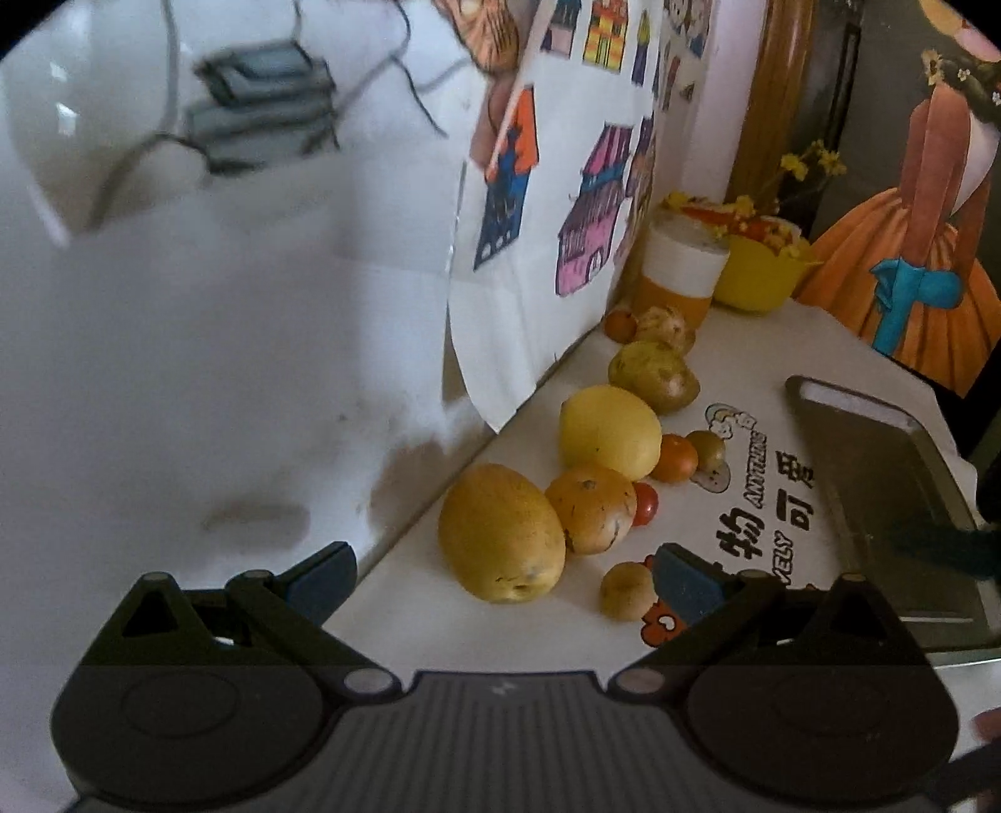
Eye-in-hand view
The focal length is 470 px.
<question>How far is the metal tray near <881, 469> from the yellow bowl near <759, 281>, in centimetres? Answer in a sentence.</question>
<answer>Measured point to point, the metal tray near <881, 469> and the yellow bowl near <759, 281> are 24.8 cm apart.</answer>
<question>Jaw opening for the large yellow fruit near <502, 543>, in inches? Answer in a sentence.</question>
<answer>The estimated width of the large yellow fruit near <502, 543> is 1.9 in.</answer>
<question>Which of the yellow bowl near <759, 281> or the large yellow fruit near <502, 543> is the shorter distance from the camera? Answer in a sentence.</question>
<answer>Comparing the yellow bowl near <759, 281> with the large yellow fruit near <502, 543>, the nearer to the camera is the large yellow fruit.</answer>
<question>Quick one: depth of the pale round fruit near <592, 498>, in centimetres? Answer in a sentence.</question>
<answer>Measured from the camera, the pale round fruit near <592, 498> is 21.0 cm away.</answer>
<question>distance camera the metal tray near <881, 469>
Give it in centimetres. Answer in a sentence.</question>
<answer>The metal tray near <881, 469> appears at a camera distance of 31.7 cm.</answer>
